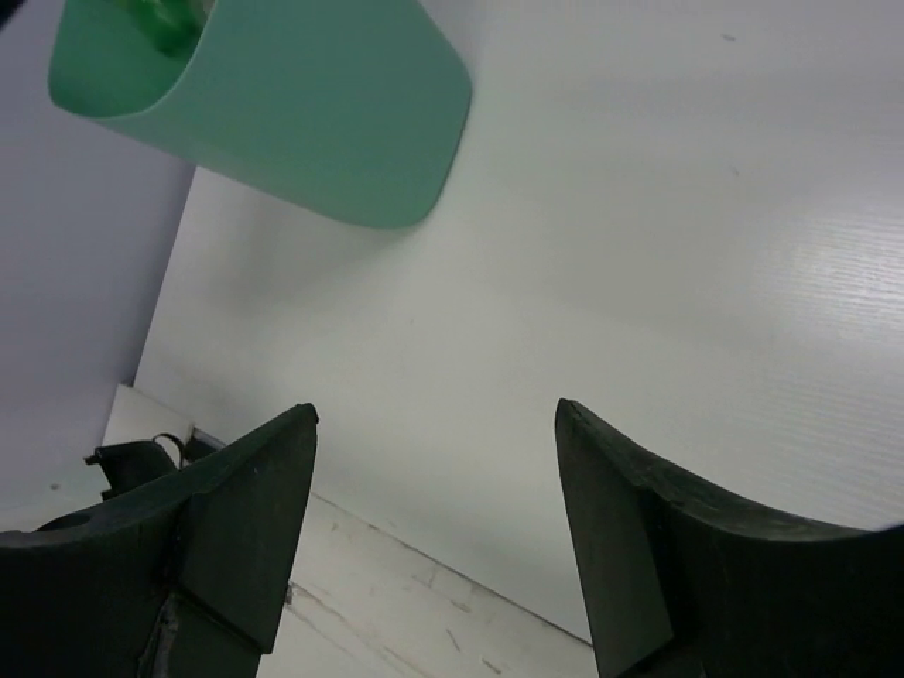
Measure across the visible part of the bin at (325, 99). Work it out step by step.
Actual span ≈ 30.5 cm
Edges: (76, 115), (468, 115)
Span in pixels = 468 − 76 = 392 px
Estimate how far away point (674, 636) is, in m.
0.071
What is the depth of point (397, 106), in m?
0.426
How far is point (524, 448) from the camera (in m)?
0.438
